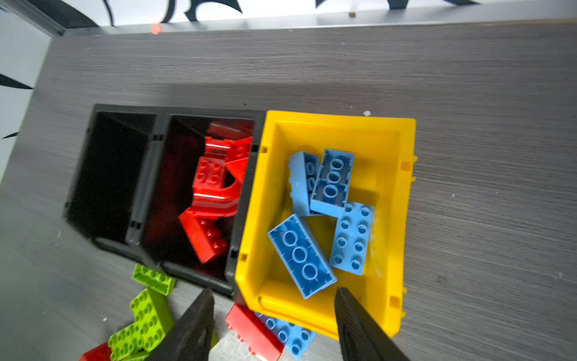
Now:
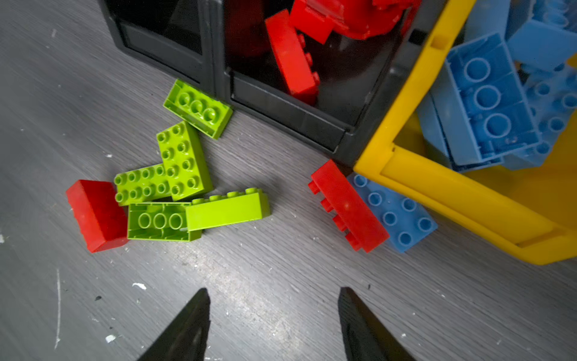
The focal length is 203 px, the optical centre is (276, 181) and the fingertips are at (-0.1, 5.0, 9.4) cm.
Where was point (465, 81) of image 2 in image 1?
[285, 247]
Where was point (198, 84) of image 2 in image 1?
[147, 267]
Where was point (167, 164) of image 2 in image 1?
[140, 325]
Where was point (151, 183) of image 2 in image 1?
[133, 339]
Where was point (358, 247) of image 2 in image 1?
out of view
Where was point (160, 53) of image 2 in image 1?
[122, 251]
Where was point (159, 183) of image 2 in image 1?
[137, 338]
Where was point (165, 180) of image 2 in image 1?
[140, 337]
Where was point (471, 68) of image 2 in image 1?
[287, 237]
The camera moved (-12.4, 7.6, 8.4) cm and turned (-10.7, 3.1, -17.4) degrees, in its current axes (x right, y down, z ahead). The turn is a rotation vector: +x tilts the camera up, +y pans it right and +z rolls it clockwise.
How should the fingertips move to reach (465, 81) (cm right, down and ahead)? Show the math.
In image 1: (285, 247)
Lens distortion: small
With the camera's turn undone = (285, 247) rotated by (10.7, -3.1, 17.4) degrees = (260, 206)
Shift in x = 260 − 465 = -205 px
Pixels from centre = 260 − 276 = -16 px
Depth = (focal length × move right − pixels from centre × move ahead) / shift = (203 × (-12.4) − (-16) × 8.4) / (-205) = (-2517.2 − (-134.4)) / (-205) = -2382.8 / (-205) = 11.6 cm
Right of the camera ≈ 10.9 cm
Down from the camera ≈ -5.4 cm
From the fingertips = (right, down, depth) − fingertips = (10.9, -5.4, 11.6) − (-0.1, 5.0, 9.4) = (11.0, -10.4, 2.2) cm
Would the fingertips close on that exact spot? no
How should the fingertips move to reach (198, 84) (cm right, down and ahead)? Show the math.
In image 1: (147, 267)
Lens distortion: small, but non-square pixels can throw off triangulation
Estimated depth ≈ 16.8 cm
Right of the camera ≈ -6.4 cm
Down from the camera ≈ -7.6 cm
From the fingertips = (right, down, depth) − fingertips = (-6.4, -7.6, 16.8) − (-0.1, 5.0, 9.4) = (-6.3, -12.6, 7.4) cm
Would the fingertips close on that exact spot? no
